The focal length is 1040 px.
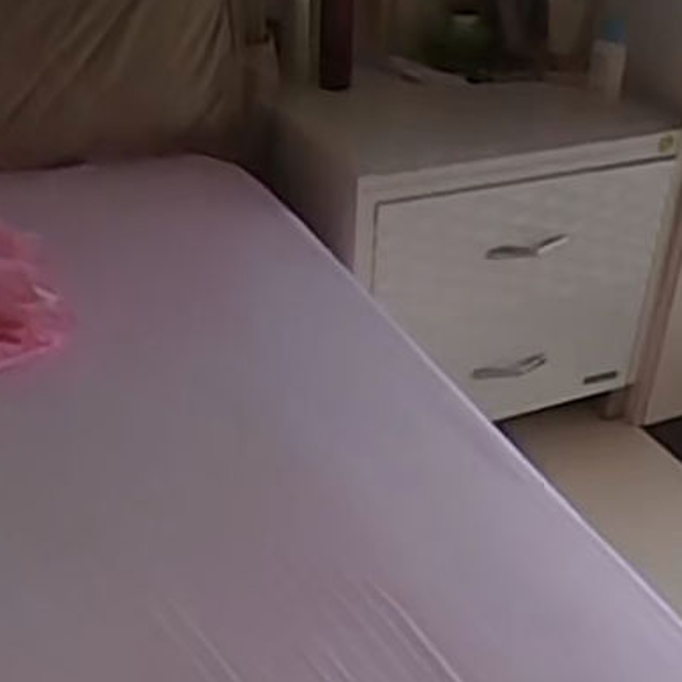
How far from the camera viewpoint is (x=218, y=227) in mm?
1099

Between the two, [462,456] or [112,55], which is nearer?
[462,456]

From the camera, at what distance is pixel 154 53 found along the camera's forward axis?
132.6 centimetres

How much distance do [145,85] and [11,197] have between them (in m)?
0.31

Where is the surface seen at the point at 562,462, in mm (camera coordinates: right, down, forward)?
(347, 189, 1607)

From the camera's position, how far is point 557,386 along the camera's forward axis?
155.8 cm

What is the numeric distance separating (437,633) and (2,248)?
2.092 ft

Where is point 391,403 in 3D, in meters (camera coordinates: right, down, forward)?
(0.042, 0.052, 0.861)

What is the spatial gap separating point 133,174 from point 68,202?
13.7 cm

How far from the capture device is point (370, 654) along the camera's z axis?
0.65 m

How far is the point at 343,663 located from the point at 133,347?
41.4 centimetres

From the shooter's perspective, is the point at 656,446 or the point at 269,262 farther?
the point at 656,446

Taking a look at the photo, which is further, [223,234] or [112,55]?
[112,55]

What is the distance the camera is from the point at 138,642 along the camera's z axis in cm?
65.1

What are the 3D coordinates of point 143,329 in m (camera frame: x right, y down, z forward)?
(-0.185, -0.010, 0.991)

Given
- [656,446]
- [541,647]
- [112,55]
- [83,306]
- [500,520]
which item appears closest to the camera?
[541,647]

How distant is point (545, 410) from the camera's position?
5.121 feet

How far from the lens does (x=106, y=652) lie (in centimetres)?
64.6

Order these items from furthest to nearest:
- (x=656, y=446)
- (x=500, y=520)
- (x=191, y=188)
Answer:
1. (x=656, y=446)
2. (x=191, y=188)
3. (x=500, y=520)

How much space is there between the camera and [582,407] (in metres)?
1.61

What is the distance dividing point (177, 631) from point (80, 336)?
14.26 inches

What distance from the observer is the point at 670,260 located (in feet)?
5.28

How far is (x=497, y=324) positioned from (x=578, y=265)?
0.14 meters
